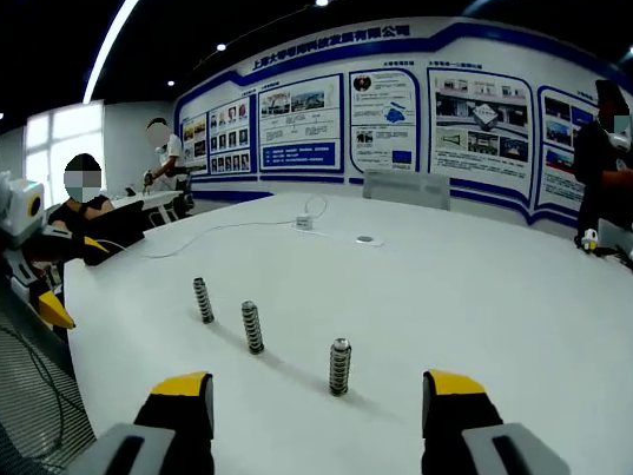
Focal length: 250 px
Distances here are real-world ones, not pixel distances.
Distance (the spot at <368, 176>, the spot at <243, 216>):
25.4 inches
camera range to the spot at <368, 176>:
46.0 inches
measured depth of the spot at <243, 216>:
32.8 inches
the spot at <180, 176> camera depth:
95.6 inches
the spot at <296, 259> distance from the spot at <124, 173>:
179.6 inches
